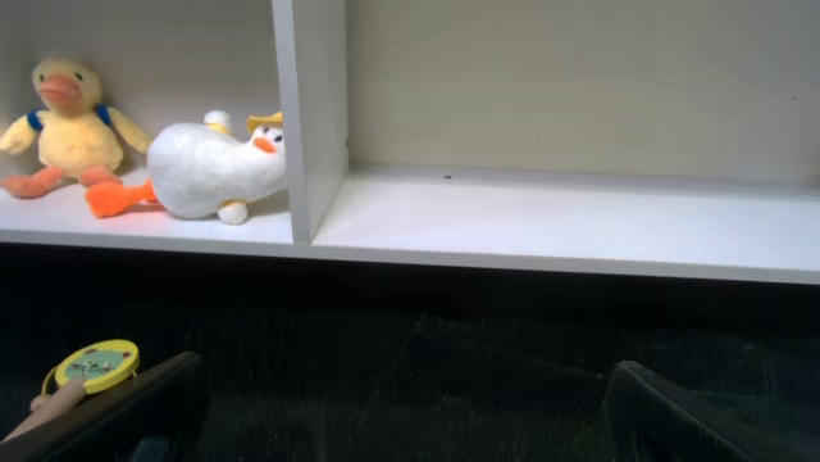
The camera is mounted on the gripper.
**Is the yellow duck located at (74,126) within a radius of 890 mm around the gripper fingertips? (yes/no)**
Yes

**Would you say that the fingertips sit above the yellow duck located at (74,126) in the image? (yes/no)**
No

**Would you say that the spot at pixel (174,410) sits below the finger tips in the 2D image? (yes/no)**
Yes

